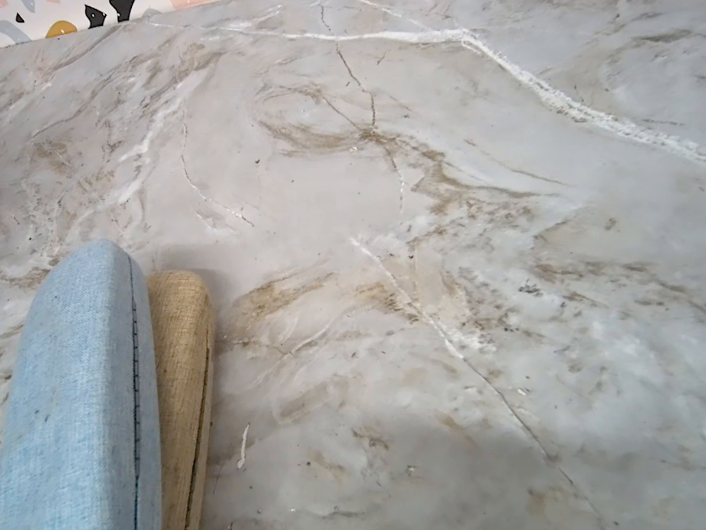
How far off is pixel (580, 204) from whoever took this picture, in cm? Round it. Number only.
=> 25
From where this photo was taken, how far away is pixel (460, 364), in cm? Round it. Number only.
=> 21
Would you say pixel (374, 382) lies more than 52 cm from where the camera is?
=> No
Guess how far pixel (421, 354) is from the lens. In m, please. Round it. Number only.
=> 0.21
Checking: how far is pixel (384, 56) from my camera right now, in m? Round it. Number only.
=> 0.35
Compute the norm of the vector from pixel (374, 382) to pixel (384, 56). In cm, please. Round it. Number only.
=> 23
